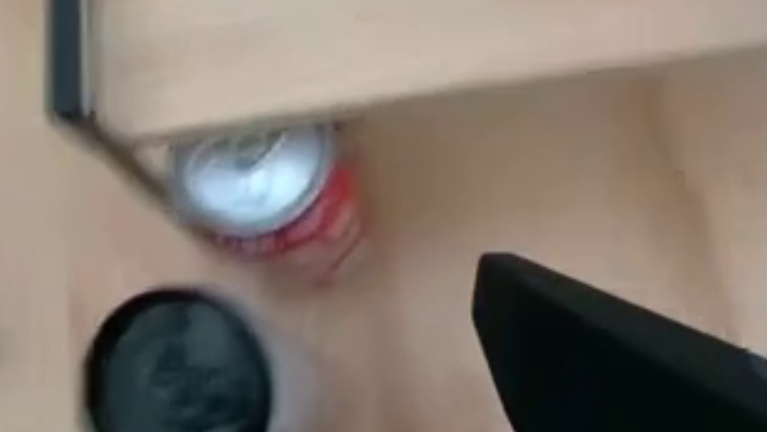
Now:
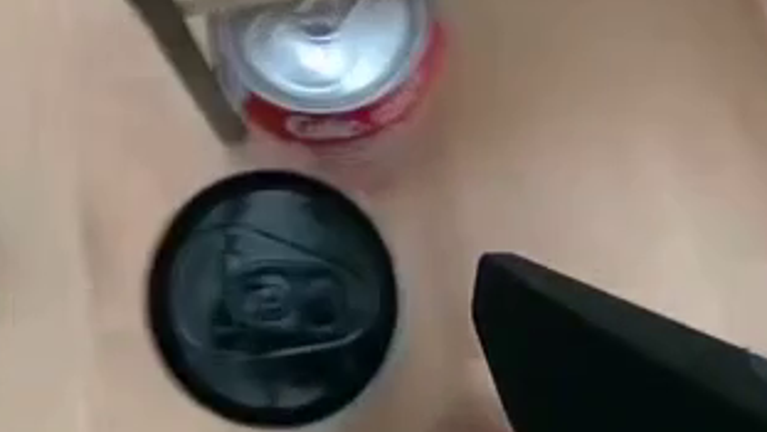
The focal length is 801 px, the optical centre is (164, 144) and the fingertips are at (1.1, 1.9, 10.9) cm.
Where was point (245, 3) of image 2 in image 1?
[182, 141]
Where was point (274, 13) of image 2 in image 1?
[209, 148]
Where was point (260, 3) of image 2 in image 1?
[196, 140]
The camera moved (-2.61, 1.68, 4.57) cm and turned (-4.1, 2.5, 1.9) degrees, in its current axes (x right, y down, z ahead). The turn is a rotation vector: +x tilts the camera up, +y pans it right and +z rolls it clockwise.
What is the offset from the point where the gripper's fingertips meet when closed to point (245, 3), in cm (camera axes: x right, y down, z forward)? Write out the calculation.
In image 1: (182, 141)
Lens distortion: small
With the camera's turn undone = (182, 141) rotated by (4.1, -2.5, -1.9) degrees = (146, 84)
Parallax in x = 146 − 245 = -99 px
Pixels from centre = 146 − 164 = -18 px
Depth = (focal length × move right − pixels from centre × move ahead) / parallax = (801 × (-2.61) − (-18) × 4.57) / (-99) = (-2090.61 − (-82.26)) / (-99) = -2008.35 / (-99) = 20.3 cm
Right of the camera = (x − centre x) × depth / focal length = (245 − 164) × 20.3 / 801 = 2.1 cm
Down from the camera = (y − centre y) × depth / focal length = (3 − 144) × 20.3 / 801 = -3.6 cm
Offset = (right, down, depth) − fingertips = (2.1, -3.6, 20.3) − (1.1, 1.9, 10.9) = (1.0, -5.5, 9.4) cm
Would the fingertips close on that exact spot? no
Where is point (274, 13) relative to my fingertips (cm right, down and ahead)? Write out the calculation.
In image 1: (209, 148)
Lens distortion: small
With the camera's turn undone = (209, 148) rotated by (4.1, -2.5, -1.9) degrees = (173, 90)
Parallax in x = 173 − 274 = -101 px
Pixels from centre = 173 − 164 = 9 px
Depth = (focal length × move right − pixels from centre × move ahead) / parallax = (801 × (-2.61) − 9 × 4.57) / (-101) = (-2090.61 − 41.13) / (-101) = -2131.74 / (-101) = 21.1 cm
Right of the camera = (x − centre x) × depth / focal length = (274 − 164) × 21.1 / 801 = 2.9 cm
Down from the camera = (y − centre y) × depth / focal length = (13 − 144) × 21.1 / 801 = -3.5 cm
Offset = (right, down, depth) − fingertips = (2.9, -3.5, 21.1) − (1.1, 1.9, 10.9) = (1.8, -5.4, 10.2) cm
Would the fingertips close on that exact spot? no
